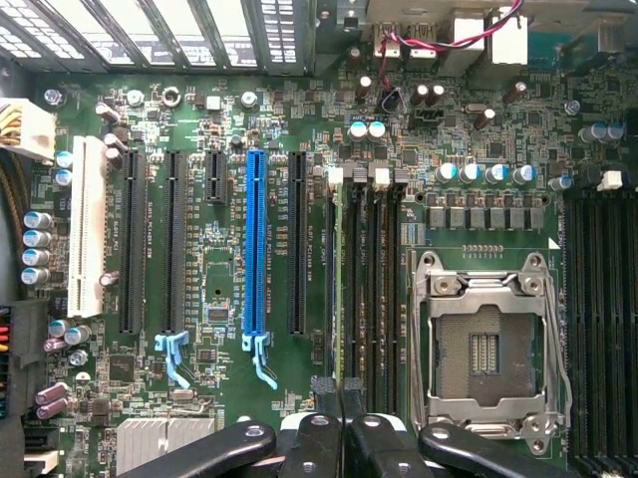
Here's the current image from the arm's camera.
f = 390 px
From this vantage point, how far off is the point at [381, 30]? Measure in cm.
18.8
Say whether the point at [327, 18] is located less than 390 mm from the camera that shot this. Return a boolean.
True
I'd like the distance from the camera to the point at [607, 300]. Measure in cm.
20.2
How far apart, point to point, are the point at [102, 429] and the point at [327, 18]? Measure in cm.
22.8
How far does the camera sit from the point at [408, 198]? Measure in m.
0.202
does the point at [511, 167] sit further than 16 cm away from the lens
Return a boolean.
True
